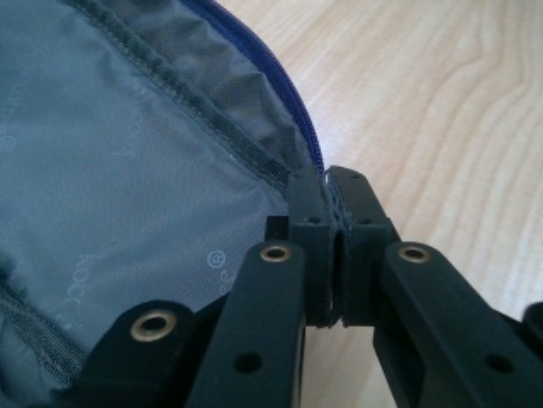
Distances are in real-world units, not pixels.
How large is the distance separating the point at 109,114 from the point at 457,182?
0.516 feet

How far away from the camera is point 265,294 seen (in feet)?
0.213

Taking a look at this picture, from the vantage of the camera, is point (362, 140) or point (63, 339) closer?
point (63, 339)

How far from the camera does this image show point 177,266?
0.427ft

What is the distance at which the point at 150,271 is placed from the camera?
12.9 cm

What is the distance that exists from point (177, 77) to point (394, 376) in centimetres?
15.4

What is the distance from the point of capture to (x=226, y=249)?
135 mm

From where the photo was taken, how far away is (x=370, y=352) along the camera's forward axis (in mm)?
122

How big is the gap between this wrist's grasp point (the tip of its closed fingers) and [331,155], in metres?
0.056

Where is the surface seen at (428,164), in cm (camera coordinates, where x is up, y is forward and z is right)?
(1.8, 16.1, 7.1)

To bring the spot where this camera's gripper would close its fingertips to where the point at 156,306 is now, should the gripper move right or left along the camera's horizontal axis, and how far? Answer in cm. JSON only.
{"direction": "left", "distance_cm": 3.9}

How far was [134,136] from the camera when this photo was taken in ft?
0.539

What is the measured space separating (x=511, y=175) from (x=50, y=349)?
187mm

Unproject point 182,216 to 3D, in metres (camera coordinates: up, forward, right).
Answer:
(-0.005, 0.142, -0.033)

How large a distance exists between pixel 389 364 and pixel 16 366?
0.332 ft

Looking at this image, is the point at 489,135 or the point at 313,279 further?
the point at 489,135

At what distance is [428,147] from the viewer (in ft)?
0.541

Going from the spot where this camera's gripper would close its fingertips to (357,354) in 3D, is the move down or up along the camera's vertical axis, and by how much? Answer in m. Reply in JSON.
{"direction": "down", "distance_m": 0.049}

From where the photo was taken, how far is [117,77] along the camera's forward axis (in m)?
0.177

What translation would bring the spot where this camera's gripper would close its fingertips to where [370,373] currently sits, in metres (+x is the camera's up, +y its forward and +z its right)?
(-0.054, 0.010, 0.014)

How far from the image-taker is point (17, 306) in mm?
116

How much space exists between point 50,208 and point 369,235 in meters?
0.119

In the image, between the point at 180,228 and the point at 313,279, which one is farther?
the point at 180,228

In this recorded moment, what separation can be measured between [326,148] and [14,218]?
12.2cm

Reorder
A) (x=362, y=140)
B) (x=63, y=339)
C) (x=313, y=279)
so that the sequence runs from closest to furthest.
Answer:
(x=313, y=279), (x=63, y=339), (x=362, y=140)

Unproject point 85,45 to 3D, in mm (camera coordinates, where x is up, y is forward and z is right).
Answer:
(76, 183, -88)

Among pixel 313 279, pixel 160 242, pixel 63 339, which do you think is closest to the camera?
pixel 313 279
